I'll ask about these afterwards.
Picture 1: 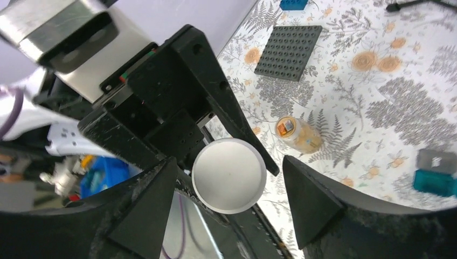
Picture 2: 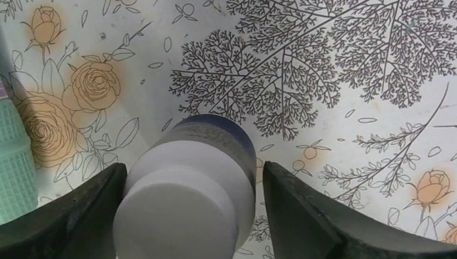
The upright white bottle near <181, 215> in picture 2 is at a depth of 4.2 inches.
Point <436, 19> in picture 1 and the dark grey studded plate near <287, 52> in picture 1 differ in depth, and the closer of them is point <436, 19> in picture 1.
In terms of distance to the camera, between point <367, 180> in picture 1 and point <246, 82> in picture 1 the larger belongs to point <246, 82> in picture 1.
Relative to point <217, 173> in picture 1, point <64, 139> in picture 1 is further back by 11.3 inches.
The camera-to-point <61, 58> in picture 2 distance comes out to 7.2 inches.
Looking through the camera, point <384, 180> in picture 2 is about 7.9 inches away.
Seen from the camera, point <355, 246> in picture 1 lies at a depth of 2.5 inches.
